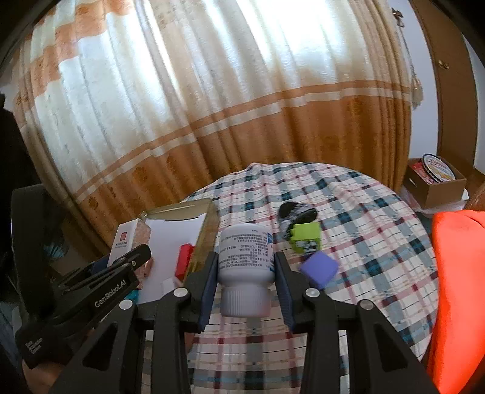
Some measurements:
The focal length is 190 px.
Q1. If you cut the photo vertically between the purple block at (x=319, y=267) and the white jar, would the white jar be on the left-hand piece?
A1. yes

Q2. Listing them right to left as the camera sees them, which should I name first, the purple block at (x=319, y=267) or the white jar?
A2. the purple block

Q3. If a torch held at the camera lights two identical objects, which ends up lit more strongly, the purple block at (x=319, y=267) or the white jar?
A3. the white jar

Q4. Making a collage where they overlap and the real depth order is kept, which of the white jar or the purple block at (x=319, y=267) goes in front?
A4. the white jar

